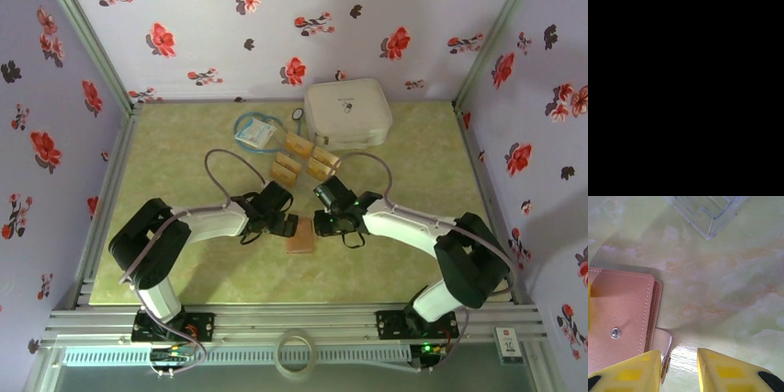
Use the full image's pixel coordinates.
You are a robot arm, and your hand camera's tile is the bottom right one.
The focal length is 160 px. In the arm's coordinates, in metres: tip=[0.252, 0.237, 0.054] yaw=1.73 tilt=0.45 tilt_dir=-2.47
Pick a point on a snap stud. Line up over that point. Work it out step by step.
Snap stud: at (616, 333)
Spot straight below the gripper: (690, 334)
Error right in the image ≈ -0.063 m
Error up in the image ≈ 0.002 m
Image right, in the arm's axes = (cos(yaw), sin(yaw)) = (cos(1.73), sin(1.73)) = (-0.159, 0.987)
Image up, in the arm's axes = (-sin(yaw), cos(yaw)) = (-0.987, -0.159)
Move = error right * image right + error up * image up = -0.063 * (-0.159, 0.987) + 0.002 * (-0.987, -0.159) = (0.008, -0.062) m
New position = tip + move = (0.252, 0.237) + (0.008, -0.062) = (0.260, 0.175) m
Length of the move = sqrt(0.008^2 + (-0.062)^2) = 0.063 m
Lined up already (within 0.02 m)? 0.063 >= 0.02, so no
